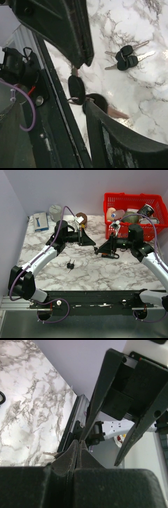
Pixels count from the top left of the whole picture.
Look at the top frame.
- Compute the lateral displacement of the small black-headed key at pixel (76, 89) from the center of the fingertips. [mm] Use a full sentence.
- The lateral shift required before the jaws line up with the small black-headed key at pixel (76, 89) is 18 millimetres to the right.
- Guess how far the small black-headed key at pixel (76, 89) is from the lens. [mm] Use a full sentence.
- Seen from the camera, the small black-headed key at pixel (76, 89) lies at a depth of 157 millimetres.
